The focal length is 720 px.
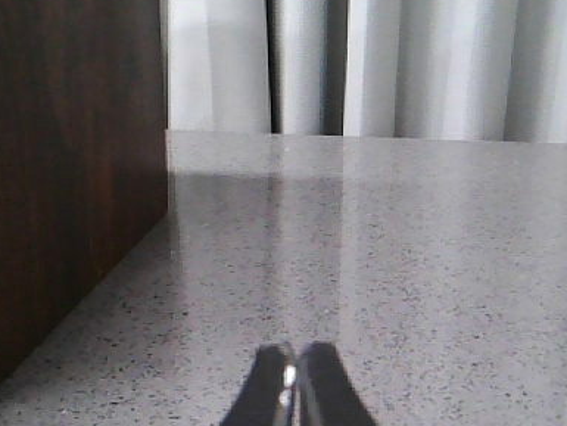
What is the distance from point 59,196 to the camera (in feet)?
1.150

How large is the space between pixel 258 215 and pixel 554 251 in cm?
20.2

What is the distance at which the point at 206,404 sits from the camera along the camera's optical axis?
301mm

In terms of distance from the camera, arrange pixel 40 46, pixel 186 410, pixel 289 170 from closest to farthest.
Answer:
pixel 186 410
pixel 40 46
pixel 289 170

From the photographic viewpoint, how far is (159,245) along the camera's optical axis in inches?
18.15

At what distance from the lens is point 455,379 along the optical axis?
31.7 cm

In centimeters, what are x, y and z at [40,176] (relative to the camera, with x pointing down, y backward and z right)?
(-1.7, -33.1, -11.0)

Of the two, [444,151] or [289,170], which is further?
[444,151]

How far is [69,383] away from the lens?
315 millimetres

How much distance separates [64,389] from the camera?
311mm

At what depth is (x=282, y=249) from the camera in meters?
0.459

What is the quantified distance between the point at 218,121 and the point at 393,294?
0.403 m

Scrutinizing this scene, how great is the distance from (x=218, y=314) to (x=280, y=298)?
0.124 feet

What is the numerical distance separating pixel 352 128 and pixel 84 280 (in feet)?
1.370

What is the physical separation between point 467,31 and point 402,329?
428mm

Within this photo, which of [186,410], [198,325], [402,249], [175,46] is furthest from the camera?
[175,46]

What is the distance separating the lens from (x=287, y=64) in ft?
2.401

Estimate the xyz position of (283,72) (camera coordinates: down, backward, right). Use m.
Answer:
(-0.144, -0.737, 0.000)

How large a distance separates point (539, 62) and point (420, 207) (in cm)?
27.8

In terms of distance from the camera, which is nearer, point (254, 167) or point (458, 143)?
point (254, 167)

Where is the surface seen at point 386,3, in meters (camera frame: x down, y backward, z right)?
(-0.204, -0.700, 0.101)

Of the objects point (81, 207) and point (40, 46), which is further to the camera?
point (81, 207)

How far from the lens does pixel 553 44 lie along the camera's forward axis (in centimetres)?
70.4
